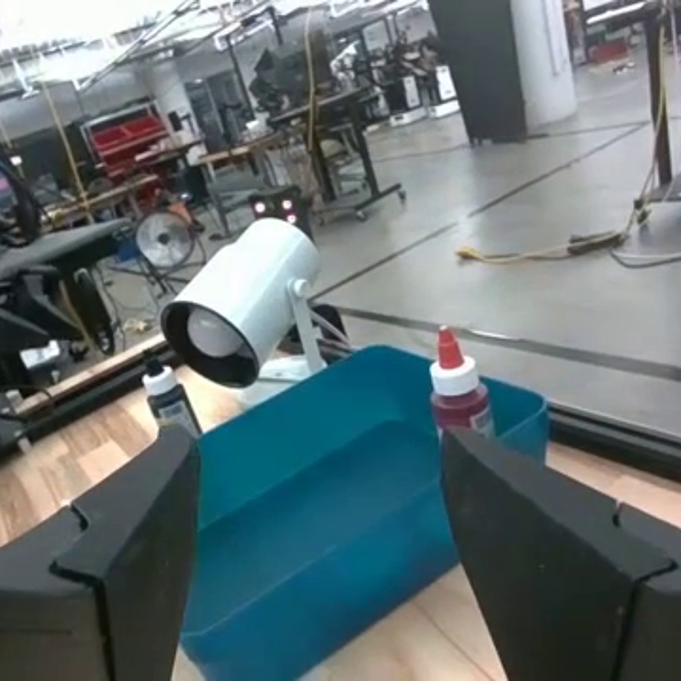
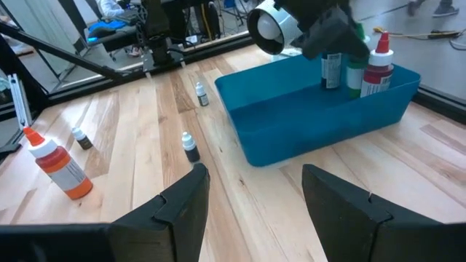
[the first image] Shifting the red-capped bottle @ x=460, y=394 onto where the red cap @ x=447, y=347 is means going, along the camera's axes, 0.8 centimetres left, 2.9 centimetres up and 0.1 centimetres back.
